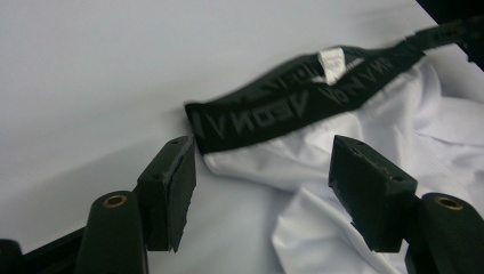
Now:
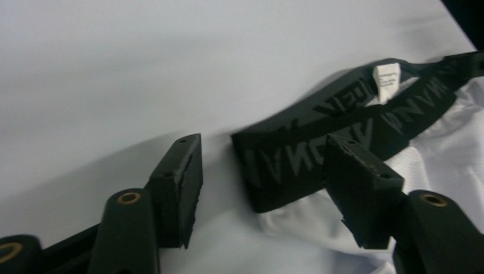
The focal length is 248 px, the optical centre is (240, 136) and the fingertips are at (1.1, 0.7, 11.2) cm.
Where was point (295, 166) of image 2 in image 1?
[239, 128]
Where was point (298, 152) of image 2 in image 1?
[242, 118]
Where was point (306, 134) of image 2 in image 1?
[248, 104]
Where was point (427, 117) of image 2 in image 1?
[368, 90]
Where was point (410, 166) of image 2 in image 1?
[349, 129]
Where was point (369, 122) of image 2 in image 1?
[304, 93]
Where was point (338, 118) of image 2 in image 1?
[279, 92]
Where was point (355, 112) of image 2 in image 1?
[296, 88]
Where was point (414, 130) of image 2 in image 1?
[358, 102]
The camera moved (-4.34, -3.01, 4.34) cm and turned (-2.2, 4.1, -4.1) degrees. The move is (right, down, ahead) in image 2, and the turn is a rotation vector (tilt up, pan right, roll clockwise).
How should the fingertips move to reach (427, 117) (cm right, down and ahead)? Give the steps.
In image 1: (368, 90)
Lens distortion: small
Without the rotation = (368, 90) rotated by (2.2, -4.1, 4.1) degrees = (350, 90)
Parallax in x = 350 - 427 = -77 px
Pixels from centre = 350 - 240 = 110 px
Depth = (focal length * move right - pixels from centre * move ahead) / parallax = (248 * (-4.34) - 110 * 4.34) / (-77) = (-1076.32 - 477.4) / (-77) = -1553.72 / (-77) = 20.2 cm
Right of the camera ~ 15.4 cm
Down from the camera ~ -1.6 cm
From the fingertips = (right, down, depth) - fingertips = (15.4, -1.6, 20.2) - (1.1, 0.7, 11.2) = (14.3, -2.3, 9.0) cm
Between the fingers? no
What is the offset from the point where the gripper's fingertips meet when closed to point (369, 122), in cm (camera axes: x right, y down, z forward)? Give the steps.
In image 1: (304, 93)
Lens distortion: small
Without the rotation = (304, 93) rotated by (2.2, -4.1, 4.1) degrees = (289, 88)
Parallax in x = 289 - 369 = -80 px
Pixels from centre = 289 - 240 = 49 px
Depth = (focal length * move right - pixels from centre * move ahead) / parallax = (248 * (-4.34) - 49 * 4.34) / (-80) = (-1076.32 - 212.66) / (-80) = -1288.98 / (-80) = 16.1 cm
Right of the camera = (x - centre x) * depth / focal length = (369 - 240) * 16.1 / 248 = 8.4 cm
Down from the camera = (y - centre y) * depth / focal length = (122 - 136) * 16.1 / 248 = -0.9 cm
From the fingertips = (right, down, depth) - fingertips = (8.4, -0.9, 16.1) - (1.1, 0.7, 11.2) = (7.3, -1.6, 4.9) cm
Between the fingers? no
